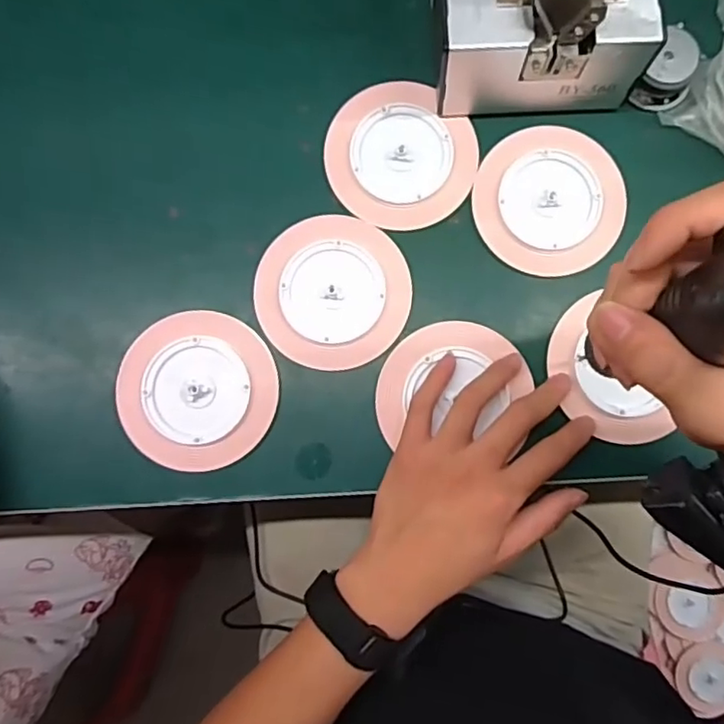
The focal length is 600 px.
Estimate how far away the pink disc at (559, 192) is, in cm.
40.7
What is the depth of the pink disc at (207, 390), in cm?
39.2
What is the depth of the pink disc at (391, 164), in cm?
40.7
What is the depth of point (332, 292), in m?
0.40
